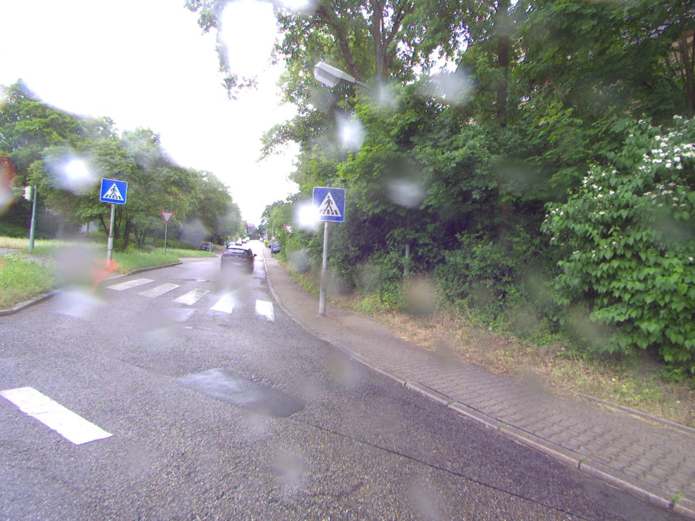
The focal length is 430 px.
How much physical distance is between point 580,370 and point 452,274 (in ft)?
12.6

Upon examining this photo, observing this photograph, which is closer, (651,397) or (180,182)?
(651,397)

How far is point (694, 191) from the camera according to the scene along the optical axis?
17.5 ft

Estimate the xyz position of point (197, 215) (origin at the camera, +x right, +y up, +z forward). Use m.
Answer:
(-22.44, 6.54, 66.30)

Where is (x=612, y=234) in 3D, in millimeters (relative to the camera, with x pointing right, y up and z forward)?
(3618, 347, 5654)

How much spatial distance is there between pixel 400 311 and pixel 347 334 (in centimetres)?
217

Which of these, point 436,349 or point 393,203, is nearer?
point 436,349

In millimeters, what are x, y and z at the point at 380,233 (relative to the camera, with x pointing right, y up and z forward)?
(940, 742, 12163)

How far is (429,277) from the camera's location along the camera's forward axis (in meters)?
10.9

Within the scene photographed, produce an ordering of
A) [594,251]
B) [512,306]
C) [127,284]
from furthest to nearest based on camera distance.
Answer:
[127,284], [512,306], [594,251]

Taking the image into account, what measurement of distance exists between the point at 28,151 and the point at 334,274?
36.1 m

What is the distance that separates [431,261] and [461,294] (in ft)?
4.80

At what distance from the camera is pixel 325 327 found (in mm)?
9615

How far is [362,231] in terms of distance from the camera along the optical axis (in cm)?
1263

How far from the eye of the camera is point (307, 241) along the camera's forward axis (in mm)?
16025

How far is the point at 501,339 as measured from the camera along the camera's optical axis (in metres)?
7.91

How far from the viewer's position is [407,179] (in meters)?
9.58

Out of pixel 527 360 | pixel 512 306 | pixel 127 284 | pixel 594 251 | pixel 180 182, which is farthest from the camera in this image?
pixel 180 182

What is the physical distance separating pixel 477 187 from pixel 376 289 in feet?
18.4

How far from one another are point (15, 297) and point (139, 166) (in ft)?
47.8

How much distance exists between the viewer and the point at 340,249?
14.8 meters

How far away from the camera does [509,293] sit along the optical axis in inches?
342

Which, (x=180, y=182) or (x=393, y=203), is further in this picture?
(x=180, y=182)
